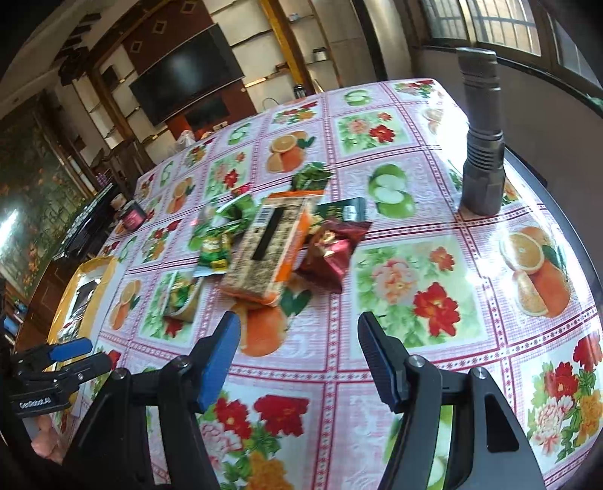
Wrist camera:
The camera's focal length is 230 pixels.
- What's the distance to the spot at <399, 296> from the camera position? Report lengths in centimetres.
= 15.7
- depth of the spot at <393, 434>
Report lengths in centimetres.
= 9.9
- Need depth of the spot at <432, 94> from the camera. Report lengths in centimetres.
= 28.0
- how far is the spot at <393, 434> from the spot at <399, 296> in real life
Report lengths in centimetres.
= 9.7
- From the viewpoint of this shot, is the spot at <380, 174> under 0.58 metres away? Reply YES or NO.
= YES
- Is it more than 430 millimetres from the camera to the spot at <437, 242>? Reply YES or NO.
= NO
